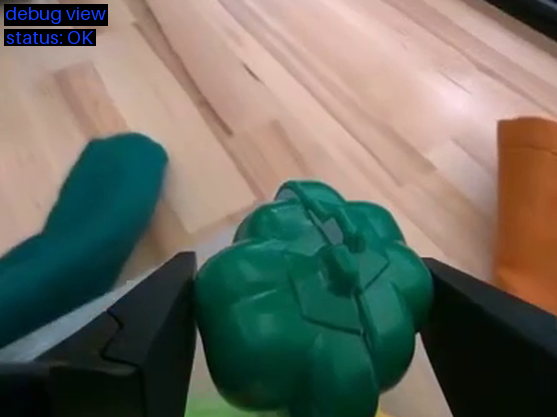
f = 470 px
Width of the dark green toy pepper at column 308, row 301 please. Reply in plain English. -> Roughly 4.2 cm.
